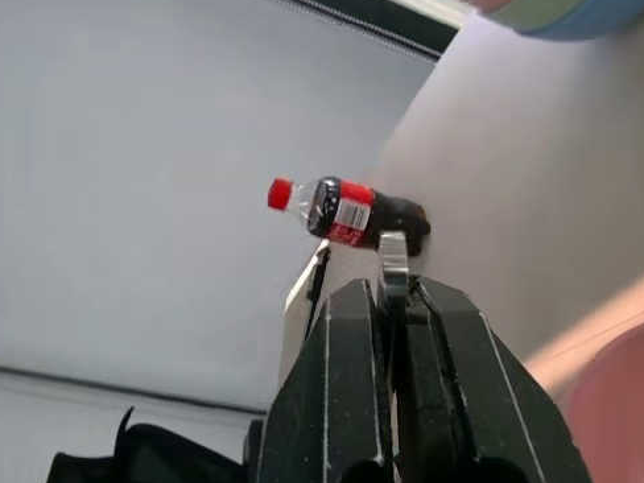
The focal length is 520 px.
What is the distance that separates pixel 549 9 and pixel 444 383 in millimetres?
273

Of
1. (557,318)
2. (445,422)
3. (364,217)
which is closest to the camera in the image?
(445,422)

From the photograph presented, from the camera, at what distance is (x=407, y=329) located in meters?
0.075

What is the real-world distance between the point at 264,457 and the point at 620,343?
0.191 metres

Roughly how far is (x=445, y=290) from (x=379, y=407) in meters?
0.030

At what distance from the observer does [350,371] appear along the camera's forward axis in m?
0.065

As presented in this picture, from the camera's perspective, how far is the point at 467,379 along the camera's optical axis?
0.064m

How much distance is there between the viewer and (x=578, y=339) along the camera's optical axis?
0.290 m

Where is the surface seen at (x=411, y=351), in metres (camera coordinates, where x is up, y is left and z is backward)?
(-0.015, -0.012, -0.071)

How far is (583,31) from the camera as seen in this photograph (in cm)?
29.6

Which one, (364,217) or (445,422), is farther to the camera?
(364,217)

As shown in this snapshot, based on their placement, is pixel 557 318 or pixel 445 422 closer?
pixel 445 422

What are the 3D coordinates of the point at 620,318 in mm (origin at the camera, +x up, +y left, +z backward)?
(-40, -156, -266)

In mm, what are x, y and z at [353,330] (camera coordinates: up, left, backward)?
(-13, -4, -73)

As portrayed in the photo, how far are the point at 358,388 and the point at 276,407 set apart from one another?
0.011 m

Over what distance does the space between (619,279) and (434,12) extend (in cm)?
78.0

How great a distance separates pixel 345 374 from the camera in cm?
6.5

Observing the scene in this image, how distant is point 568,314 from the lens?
303mm

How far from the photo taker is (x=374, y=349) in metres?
0.070

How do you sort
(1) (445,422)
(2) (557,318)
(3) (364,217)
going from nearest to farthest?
(1) (445,422) < (2) (557,318) < (3) (364,217)

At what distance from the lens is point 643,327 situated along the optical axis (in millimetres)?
194

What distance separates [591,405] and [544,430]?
18.2 cm
